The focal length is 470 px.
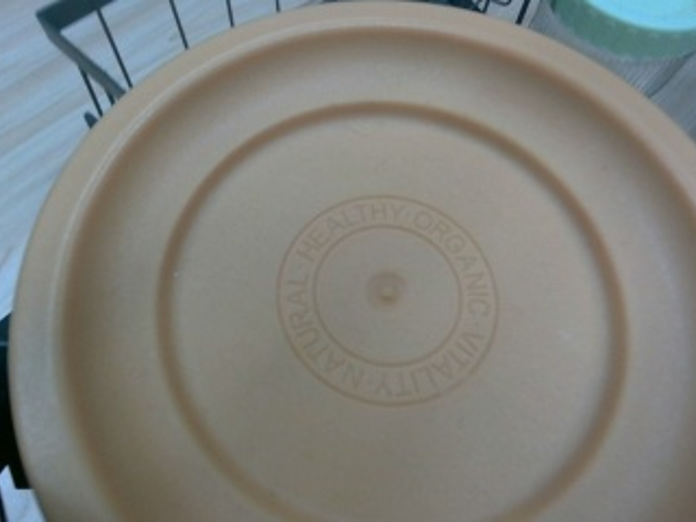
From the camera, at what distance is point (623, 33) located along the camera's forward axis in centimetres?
22.6

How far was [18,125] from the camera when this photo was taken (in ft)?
0.849

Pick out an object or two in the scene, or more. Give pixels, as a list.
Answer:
- orange lid (383,283)

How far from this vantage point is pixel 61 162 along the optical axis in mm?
249

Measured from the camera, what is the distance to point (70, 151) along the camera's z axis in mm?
253

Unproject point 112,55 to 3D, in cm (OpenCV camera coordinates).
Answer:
(-15.0, -13.1, 28.9)

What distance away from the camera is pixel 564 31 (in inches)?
9.53

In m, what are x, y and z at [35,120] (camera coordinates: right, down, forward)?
(-0.182, -0.082, 0.261)

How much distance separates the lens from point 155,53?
291 millimetres

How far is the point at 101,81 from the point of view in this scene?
14.9 cm

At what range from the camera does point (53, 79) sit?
27.6 cm
